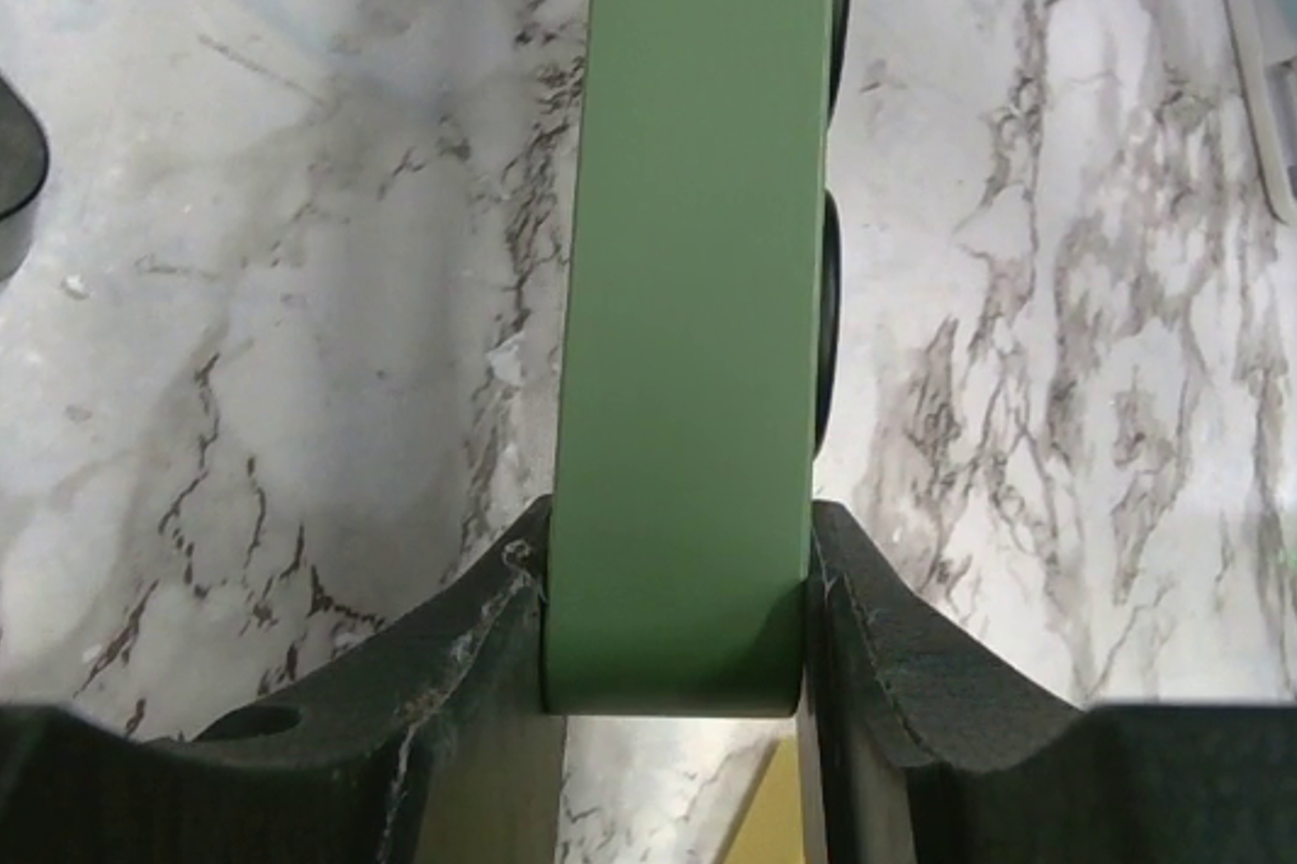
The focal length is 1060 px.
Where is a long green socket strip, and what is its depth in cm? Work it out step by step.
Location: (680, 524)
Edges: (572, 246), (820, 262)
Size in pixels = √((820 - 572)² + (262 - 246)²) = 249 px
Real size ≈ 2.8 cm
Distance = focal length × real size / size in pixels = 1060 × 2.8 / 249 = 11.9 cm
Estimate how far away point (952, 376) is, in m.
0.277
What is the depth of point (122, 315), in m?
0.157
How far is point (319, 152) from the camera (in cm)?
18.0
